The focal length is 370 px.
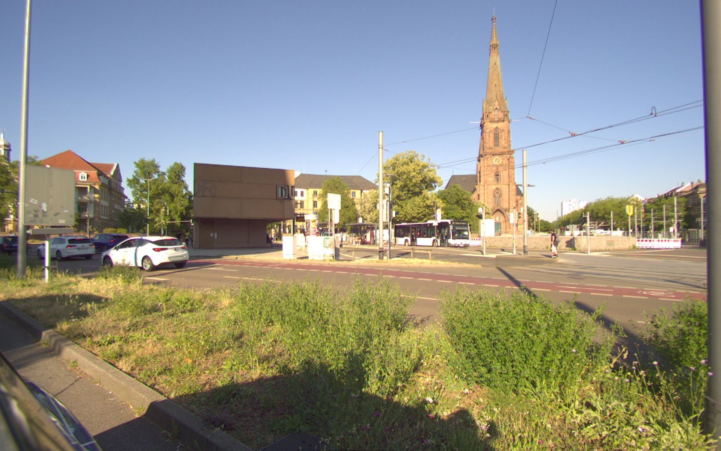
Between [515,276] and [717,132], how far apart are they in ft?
39.0

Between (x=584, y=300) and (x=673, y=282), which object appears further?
(x=673, y=282)

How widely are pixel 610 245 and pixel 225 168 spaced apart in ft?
124

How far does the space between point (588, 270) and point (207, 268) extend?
1693 centimetres

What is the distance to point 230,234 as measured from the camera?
37.5m

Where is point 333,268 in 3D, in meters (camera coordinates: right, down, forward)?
(-0.93, 1.86, 15.98)

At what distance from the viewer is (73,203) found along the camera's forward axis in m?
11.1

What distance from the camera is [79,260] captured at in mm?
24000

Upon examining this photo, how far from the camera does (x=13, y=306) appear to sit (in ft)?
23.2

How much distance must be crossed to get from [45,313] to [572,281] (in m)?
13.8

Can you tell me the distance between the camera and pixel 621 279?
12.6 metres

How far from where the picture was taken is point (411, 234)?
147 feet

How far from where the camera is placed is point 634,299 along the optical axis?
8632mm

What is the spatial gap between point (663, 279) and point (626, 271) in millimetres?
2914

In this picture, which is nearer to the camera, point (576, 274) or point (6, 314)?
point (6, 314)

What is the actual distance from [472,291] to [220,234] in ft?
105

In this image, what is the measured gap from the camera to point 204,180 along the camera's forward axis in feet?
110

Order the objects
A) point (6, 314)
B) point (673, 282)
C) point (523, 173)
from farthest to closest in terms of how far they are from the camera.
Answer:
point (523, 173) > point (673, 282) > point (6, 314)

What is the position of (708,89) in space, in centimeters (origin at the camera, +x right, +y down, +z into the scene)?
(224, -83, 238)

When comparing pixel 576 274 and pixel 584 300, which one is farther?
pixel 576 274

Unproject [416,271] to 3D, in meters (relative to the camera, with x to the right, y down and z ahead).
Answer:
(2.44, 1.84, 14.94)

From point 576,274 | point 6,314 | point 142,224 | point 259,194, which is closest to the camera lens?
point 6,314

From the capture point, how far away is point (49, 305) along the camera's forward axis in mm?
7266
